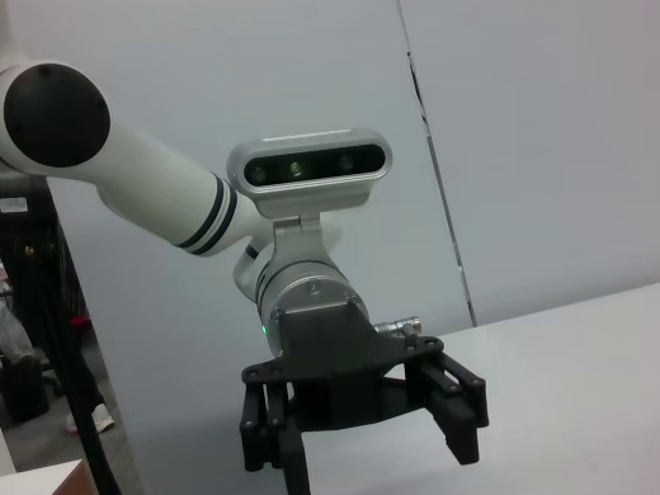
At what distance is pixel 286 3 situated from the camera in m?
0.802

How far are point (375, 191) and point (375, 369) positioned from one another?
1.652ft

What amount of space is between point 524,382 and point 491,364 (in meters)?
0.064

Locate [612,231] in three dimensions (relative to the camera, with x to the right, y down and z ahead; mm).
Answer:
(310, -18, 849)

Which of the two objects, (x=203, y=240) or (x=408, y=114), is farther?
(x=408, y=114)

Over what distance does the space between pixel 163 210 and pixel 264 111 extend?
34.0 cm

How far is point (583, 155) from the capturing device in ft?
2.742

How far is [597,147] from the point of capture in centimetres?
83.5

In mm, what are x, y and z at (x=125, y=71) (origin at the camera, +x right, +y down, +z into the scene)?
(-216, -185, 807)

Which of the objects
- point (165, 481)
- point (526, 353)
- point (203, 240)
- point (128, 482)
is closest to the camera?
point (203, 240)

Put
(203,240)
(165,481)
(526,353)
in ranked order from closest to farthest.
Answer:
(203,240)
(526,353)
(165,481)

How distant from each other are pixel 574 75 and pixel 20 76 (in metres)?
0.598

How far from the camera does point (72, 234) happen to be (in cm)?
85.9

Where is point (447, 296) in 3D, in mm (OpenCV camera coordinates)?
(131, 54, 858)

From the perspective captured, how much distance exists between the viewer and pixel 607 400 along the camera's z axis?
24.00 inches

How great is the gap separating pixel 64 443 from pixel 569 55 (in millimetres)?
2494

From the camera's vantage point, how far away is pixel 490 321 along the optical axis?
865 mm

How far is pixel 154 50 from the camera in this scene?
2.643 feet

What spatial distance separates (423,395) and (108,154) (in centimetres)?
23.8

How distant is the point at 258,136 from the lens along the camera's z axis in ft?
2.691

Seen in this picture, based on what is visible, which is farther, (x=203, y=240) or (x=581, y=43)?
(x=581, y=43)

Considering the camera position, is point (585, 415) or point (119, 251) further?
point (119, 251)

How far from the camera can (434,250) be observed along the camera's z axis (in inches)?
33.39
